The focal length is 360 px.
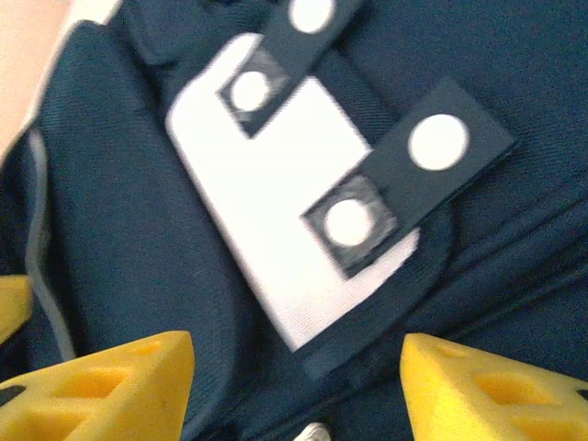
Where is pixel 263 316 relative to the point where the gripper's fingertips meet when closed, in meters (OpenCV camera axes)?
(-0.012, 0.000, 0.034)

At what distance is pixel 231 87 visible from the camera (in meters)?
0.14

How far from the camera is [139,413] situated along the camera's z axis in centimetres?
6.4

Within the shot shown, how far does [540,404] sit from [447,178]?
5.3cm

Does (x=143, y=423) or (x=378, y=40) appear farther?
(x=378, y=40)

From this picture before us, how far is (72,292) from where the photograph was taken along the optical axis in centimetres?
18.7

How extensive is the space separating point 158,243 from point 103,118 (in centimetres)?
8.6

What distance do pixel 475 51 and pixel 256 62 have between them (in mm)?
74

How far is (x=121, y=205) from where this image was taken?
0.562 ft

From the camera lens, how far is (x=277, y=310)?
11.8 cm

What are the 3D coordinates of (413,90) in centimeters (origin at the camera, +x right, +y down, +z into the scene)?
(3.6, -3.8, 10.6)

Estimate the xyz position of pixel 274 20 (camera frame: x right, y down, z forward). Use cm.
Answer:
(-0.7, -7.4, 13.3)

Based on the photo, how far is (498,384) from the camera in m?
0.07

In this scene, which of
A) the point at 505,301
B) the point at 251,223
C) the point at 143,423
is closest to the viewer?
the point at 143,423

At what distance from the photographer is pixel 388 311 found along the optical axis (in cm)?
9.8

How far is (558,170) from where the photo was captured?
84 millimetres

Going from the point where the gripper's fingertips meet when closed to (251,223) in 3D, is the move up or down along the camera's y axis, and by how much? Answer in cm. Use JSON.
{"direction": "up", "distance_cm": 3.3}

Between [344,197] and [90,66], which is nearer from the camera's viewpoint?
[344,197]

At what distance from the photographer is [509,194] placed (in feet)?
0.29

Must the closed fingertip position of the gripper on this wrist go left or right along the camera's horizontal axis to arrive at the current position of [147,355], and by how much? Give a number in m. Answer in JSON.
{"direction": "left", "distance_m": 0.032}

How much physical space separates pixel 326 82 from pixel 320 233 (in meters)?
0.05

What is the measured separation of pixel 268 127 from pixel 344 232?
0.160 ft

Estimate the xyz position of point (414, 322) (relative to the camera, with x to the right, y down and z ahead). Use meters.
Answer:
(0.033, 0.027, 0.096)

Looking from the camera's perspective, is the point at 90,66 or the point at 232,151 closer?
the point at 232,151

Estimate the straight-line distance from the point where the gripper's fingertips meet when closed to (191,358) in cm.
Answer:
2.8

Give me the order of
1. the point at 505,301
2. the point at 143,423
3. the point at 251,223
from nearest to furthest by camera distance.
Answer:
1. the point at 143,423
2. the point at 505,301
3. the point at 251,223
